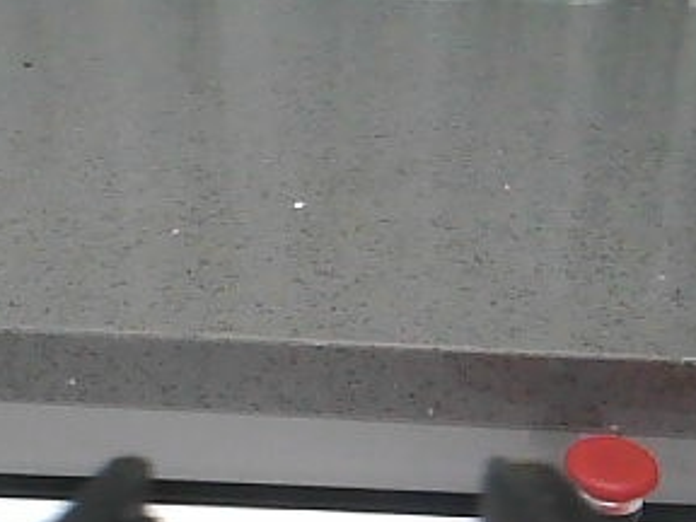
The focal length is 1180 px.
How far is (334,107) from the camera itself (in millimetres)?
839

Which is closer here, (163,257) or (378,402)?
(378,402)

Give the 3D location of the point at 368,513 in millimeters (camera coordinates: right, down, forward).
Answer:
(10, 125, 585)

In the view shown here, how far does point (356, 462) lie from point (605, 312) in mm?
140

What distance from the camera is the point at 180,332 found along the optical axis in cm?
54.5

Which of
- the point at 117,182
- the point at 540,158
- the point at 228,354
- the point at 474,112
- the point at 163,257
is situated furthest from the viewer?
the point at 474,112

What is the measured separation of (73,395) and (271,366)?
0.319 feet

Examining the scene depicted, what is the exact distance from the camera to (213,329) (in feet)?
1.795

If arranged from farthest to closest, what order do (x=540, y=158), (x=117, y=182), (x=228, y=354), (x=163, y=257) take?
(x=540, y=158)
(x=117, y=182)
(x=163, y=257)
(x=228, y=354)

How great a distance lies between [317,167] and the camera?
28.88 inches

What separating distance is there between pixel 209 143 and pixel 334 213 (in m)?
0.139

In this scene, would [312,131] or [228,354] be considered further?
[312,131]

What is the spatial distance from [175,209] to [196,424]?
15.1cm

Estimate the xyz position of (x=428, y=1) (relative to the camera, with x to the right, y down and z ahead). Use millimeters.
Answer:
(75, -240, 1098)

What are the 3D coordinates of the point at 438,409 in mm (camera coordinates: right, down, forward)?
(42, 69, 552)

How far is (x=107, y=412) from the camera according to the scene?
0.569m

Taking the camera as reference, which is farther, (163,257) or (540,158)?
(540,158)

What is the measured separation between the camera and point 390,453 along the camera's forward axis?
0.570m

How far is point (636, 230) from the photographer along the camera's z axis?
65.6 centimetres

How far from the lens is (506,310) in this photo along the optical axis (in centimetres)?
57.0

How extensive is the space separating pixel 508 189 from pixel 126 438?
0.899 feet

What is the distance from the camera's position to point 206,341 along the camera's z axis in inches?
21.34

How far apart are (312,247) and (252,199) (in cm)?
7.2
